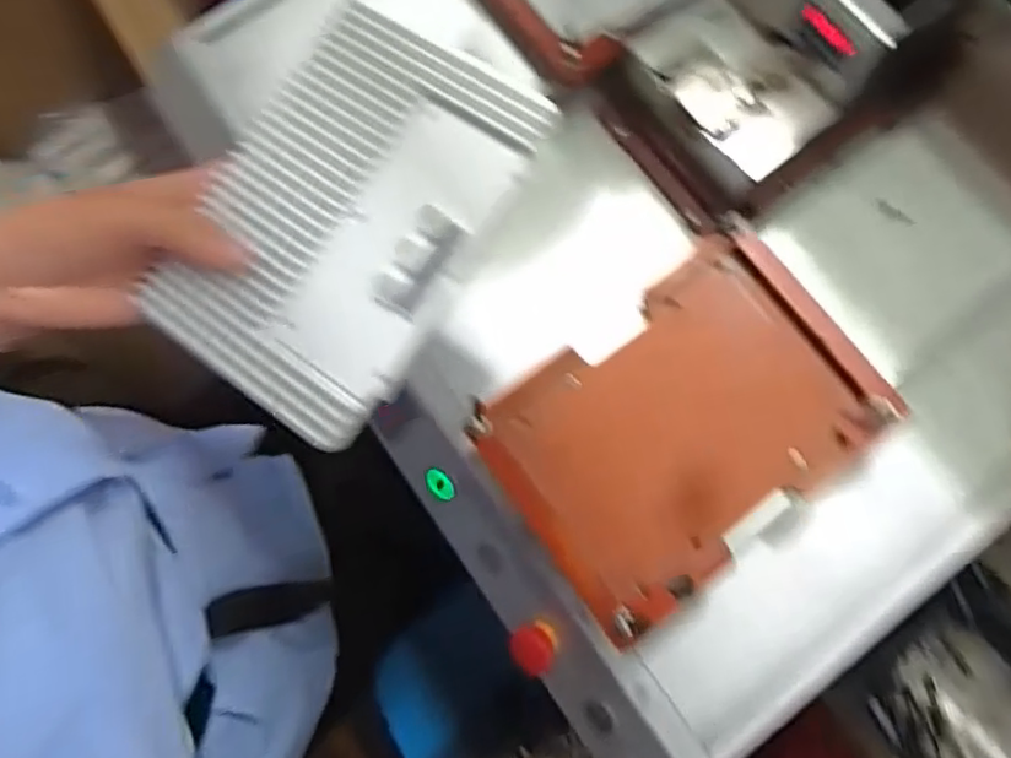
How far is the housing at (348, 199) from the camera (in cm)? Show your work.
Edge pixels: (457, 51), (235, 388)
Physical size ≈ 18.9 cm
Size in pixels = √((457 - 235)² + (388 - 51)²) = 404 px
Focal length ≈ 770 px
Distance = focal length × physical size / size in pixels = 770 × 18.9 / 404 = 36.0 cm
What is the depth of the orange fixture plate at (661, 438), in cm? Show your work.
Edge pixels: (535, 537), (830, 316)
Physical size ≈ 22.5 cm
Size in pixels = √((830 - 535)² + (537 - 316)²) = 369 px
Distance = focal length × physical size / size in pixels = 770 × 22.5 / 369 = 47.0 cm
